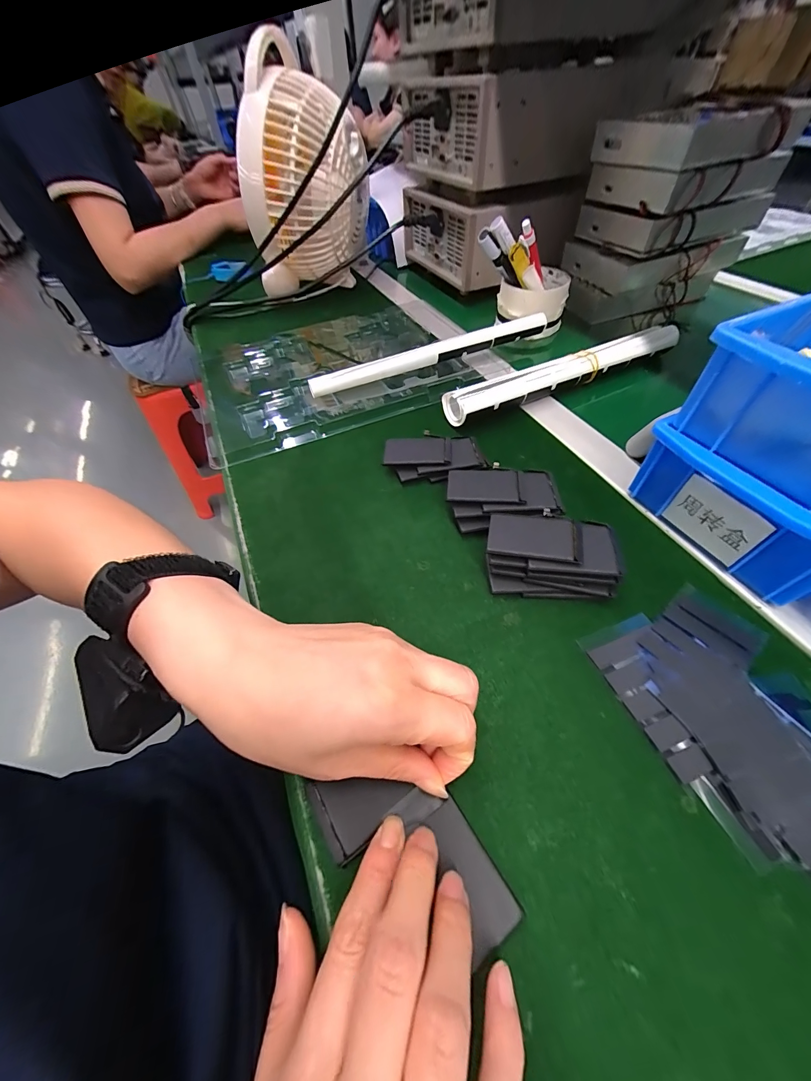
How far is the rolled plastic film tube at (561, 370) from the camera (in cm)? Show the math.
Opposite edges: (443, 413), (677, 328)
Real size ≈ 26.5 cm
Size in pixels = √((677 − 443)² + (413 − 328)²) = 249 px
Focal length ≈ 350 px
Distance from the camera = focal length × real size / size in pixels = 350 × 26.5 / 249 = 37.2 cm
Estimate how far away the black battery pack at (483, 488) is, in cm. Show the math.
Opposite edges: (446, 487), (519, 487)
Real size ≈ 5.7 cm
Size in pixels = 519 − 446 = 73 px
Distance from the camera = focal length × real size / size in pixels = 350 × 5.7 / 73 = 27.3 cm
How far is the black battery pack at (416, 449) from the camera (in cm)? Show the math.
Opposite edges: (383, 452), (449, 450)
Real size ≈ 5.8 cm
Size in pixels = √((449 − 383)² + (452 − 450)²) = 66 px
Distance from the camera = focal length × real size / size in pixels = 350 × 5.8 / 66 = 30.8 cm
